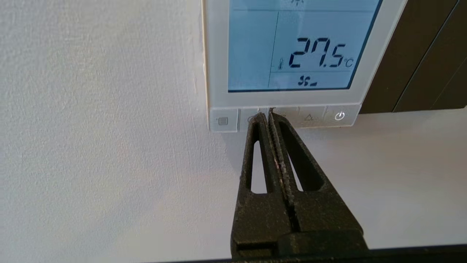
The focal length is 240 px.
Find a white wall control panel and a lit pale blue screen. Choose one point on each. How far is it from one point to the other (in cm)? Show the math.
White wall control panel: at (215, 54), depth ≈ 10.8 cm
Lit pale blue screen: at (292, 44), depth ≈ 10.9 cm
Difference across the image ≈ 3.6 cm
Depth difference = 10.9 − 10.8 = 0.1 cm
Distance = √(difference across the image² + depth difference²) = √(3.6² + 0.1²) = 3.6 cm
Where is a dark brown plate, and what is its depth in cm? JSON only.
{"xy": [419, 54], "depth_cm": 12.6}
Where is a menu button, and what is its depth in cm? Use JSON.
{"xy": [222, 120], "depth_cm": 13.0}
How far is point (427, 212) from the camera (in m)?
0.25
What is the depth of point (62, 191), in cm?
16.9
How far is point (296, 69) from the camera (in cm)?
11.7
